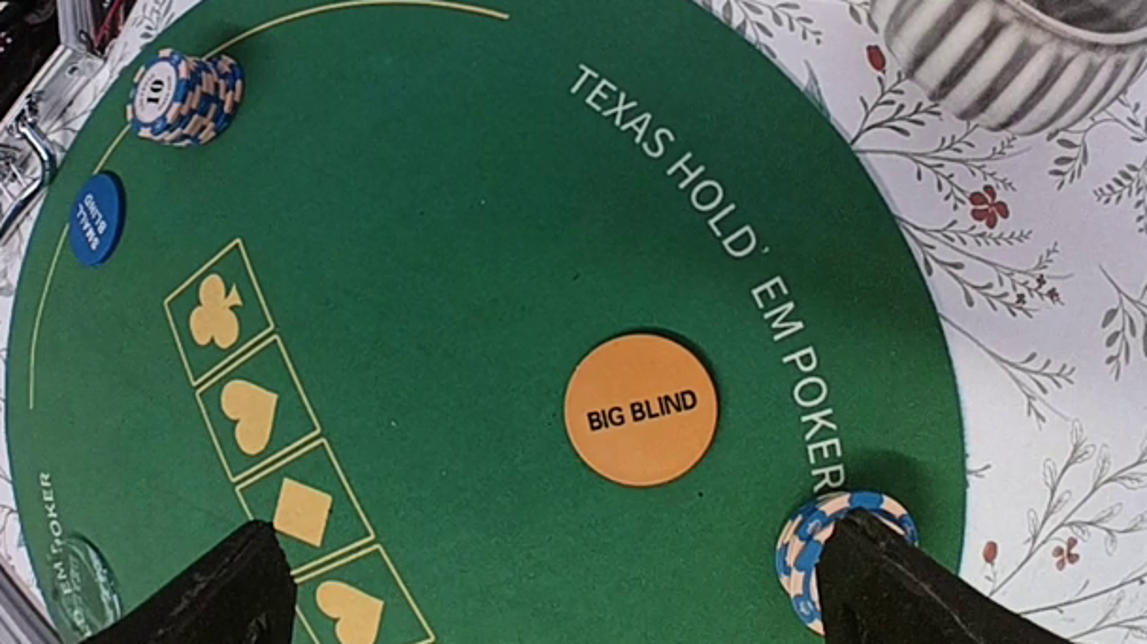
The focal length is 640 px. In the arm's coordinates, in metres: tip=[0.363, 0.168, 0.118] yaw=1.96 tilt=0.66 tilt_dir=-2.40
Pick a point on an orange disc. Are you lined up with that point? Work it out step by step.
Orange disc: pixel (643, 405)
Spot straight below the gripper: (639, 450)
Gap right in the picture: about 0.002 m
Gap up in the picture: about 0.014 m
Picture right, in the arm's axes = (cos(yaw), sin(yaw)) = (cos(1.96), sin(1.96)) = (-0.379, 0.925)
Picture up, in the arm's axes = (-sin(yaw), cos(yaw)) = (-0.925, -0.379)
Move = gap right * picture right + gap up * picture up = 0.002 * (-0.379, 0.925) + 0.014 * (-0.925, -0.379) = (-0.014, -0.003) m
Goal = tip + move = (0.363, 0.168) + (-0.014, -0.003) = (0.349, 0.165) m
Distance to move = sqrt((-0.014)^2 + (-0.003)^2) = 0.014 m
Lined up (within 0.02 m)? 0.014 < 0.02, so yes
